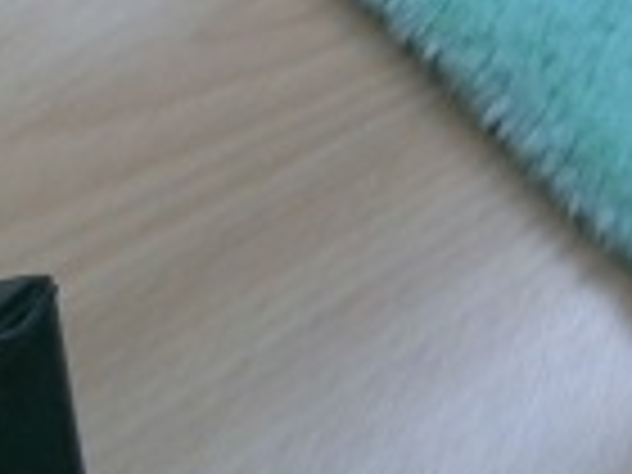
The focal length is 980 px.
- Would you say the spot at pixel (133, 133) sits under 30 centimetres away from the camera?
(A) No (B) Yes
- B
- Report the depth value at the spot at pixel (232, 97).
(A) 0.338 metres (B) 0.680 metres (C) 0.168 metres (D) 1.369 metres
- C
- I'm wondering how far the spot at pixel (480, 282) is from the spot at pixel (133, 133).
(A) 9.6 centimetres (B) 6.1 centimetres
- B
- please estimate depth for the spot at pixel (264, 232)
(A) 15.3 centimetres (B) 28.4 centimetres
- A
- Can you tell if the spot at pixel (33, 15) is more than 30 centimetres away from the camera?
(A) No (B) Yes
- A
